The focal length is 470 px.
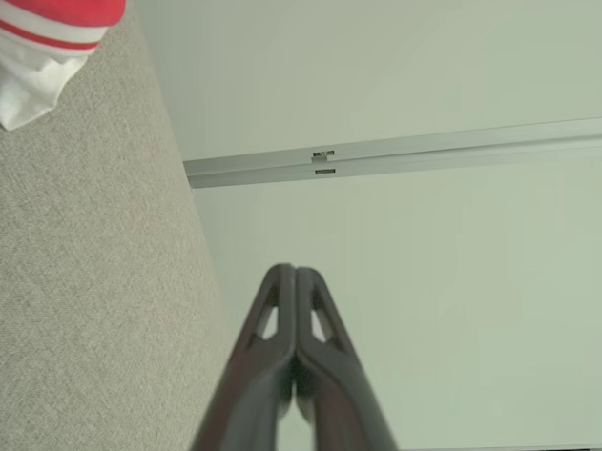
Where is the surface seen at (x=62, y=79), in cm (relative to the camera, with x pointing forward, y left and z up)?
(16.9, 8.8, 5.4)

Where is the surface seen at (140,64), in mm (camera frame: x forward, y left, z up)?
(323, 111, 111)

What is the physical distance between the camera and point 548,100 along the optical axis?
67.0 cm

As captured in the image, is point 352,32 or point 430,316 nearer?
point 352,32

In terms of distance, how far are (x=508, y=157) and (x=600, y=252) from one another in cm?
27.8

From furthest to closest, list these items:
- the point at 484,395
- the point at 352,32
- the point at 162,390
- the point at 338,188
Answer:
the point at 484,395 > the point at 338,188 > the point at 352,32 > the point at 162,390

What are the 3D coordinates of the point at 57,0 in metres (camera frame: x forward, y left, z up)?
(0.124, 0.065, 0.061)

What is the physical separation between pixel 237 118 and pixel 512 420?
1006 mm

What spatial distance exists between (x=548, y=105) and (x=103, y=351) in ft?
2.203

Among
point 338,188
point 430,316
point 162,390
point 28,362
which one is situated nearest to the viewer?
point 28,362

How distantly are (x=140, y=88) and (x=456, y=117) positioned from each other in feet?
1.651

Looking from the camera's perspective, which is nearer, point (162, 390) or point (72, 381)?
point (72, 381)

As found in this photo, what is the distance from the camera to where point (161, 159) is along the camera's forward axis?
0.342m

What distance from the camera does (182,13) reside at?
2.006 feet

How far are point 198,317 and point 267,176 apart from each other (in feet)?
1.334

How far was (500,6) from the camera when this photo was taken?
602mm

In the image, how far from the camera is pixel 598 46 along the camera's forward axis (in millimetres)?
625

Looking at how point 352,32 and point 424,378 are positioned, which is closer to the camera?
point 352,32

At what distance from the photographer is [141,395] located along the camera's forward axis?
26.8 cm

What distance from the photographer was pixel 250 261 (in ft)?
2.867

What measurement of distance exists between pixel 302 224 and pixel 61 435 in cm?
64.1

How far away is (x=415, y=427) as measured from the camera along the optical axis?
1.184m

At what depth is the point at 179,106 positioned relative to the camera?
68.6 centimetres
